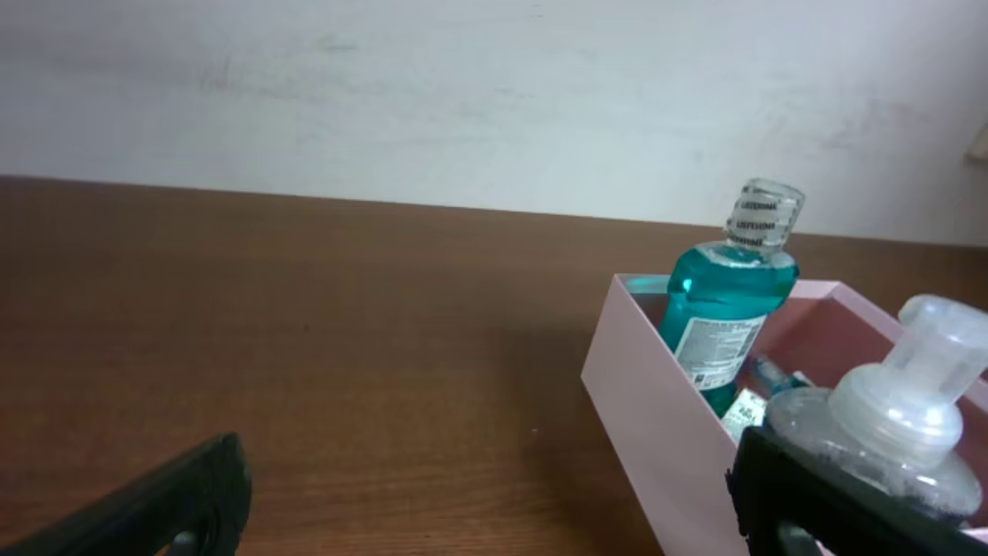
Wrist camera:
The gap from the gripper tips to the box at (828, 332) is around 38.9cm.
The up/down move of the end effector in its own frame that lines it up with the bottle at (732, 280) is 5.2cm down.
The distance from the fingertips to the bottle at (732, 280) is 23.1cm.
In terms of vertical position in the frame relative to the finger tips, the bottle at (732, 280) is further up.
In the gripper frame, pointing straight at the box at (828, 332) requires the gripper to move down.
